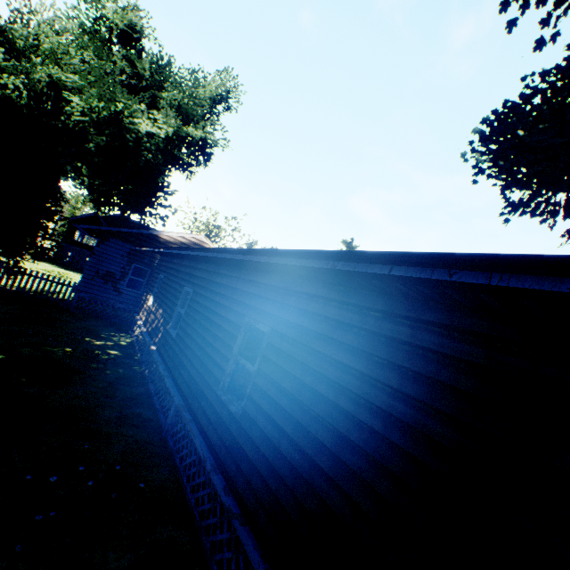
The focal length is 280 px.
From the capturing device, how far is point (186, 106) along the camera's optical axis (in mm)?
30234

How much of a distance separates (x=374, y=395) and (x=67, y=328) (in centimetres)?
1421

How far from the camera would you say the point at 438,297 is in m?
2.54

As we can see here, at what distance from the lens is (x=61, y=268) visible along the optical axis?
31562 millimetres

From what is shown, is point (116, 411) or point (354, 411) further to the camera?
point (116, 411)

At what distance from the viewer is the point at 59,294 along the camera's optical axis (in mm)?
15141

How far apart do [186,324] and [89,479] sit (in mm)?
4165

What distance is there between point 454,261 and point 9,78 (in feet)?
112

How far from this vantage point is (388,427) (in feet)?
9.04

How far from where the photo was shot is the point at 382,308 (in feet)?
10.7

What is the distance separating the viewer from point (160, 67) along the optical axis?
103 ft

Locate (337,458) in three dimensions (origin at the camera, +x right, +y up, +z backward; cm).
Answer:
(56, -187, -308)

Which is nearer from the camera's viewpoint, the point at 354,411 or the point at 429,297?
the point at 429,297

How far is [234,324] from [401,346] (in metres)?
3.84

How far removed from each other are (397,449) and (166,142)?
33.6 meters

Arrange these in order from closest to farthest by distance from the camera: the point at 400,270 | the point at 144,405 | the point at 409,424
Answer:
the point at 400,270 → the point at 409,424 → the point at 144,405

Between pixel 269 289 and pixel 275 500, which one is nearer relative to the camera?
pixel 275 500

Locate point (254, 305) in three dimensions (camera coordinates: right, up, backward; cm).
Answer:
(-61, -40, -564)

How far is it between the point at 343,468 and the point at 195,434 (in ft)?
11.9

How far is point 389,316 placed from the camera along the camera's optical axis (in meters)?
3.16

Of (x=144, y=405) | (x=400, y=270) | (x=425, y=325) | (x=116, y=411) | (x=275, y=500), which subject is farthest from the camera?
(x=144, y=405)

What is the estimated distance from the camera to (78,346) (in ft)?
35.0

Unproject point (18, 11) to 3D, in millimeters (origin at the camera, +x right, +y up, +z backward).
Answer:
(-24875, 25540, -26578)
